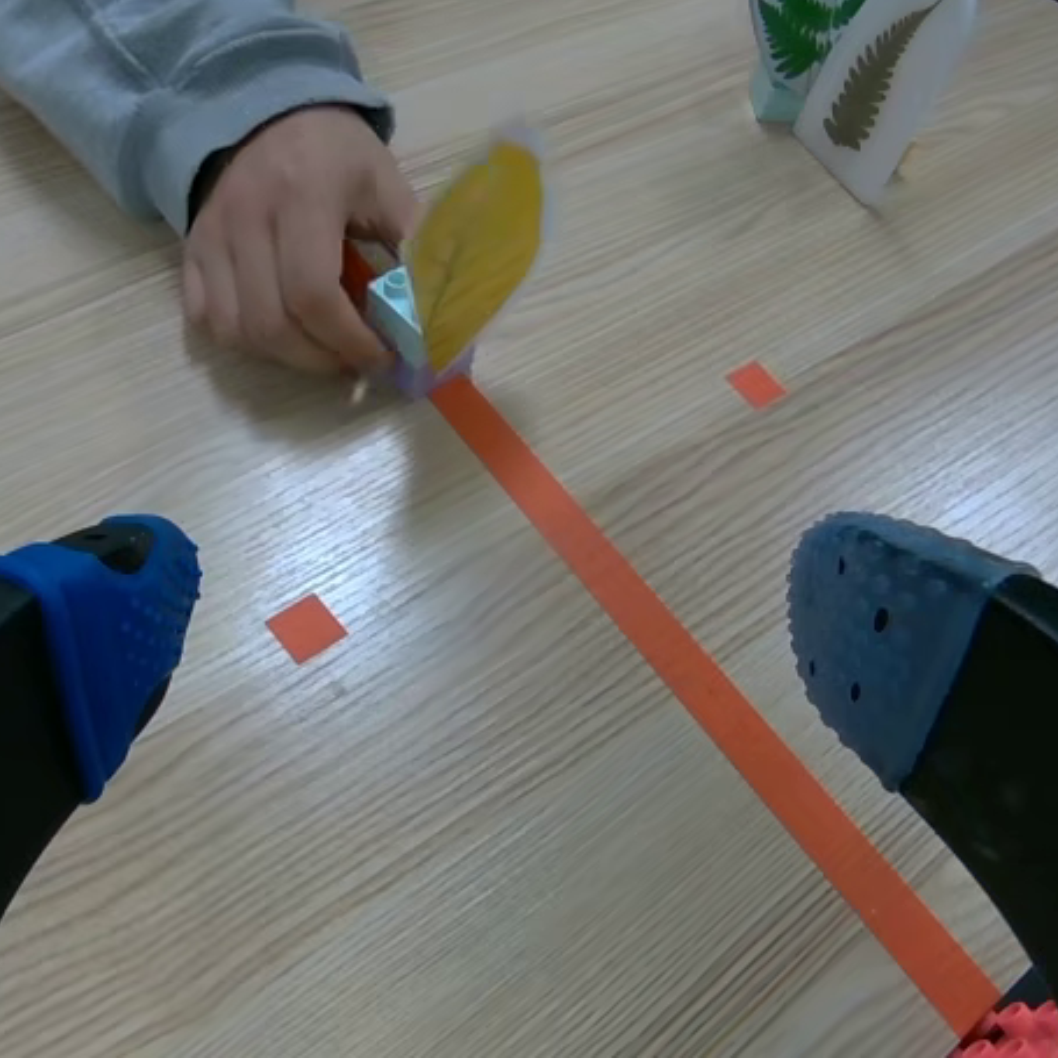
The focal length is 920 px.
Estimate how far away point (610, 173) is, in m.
0.439
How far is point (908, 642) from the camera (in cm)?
9.7
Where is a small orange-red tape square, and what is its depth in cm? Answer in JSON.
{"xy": [308, 628], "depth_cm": 30.6}
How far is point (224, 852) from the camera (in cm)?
26.8
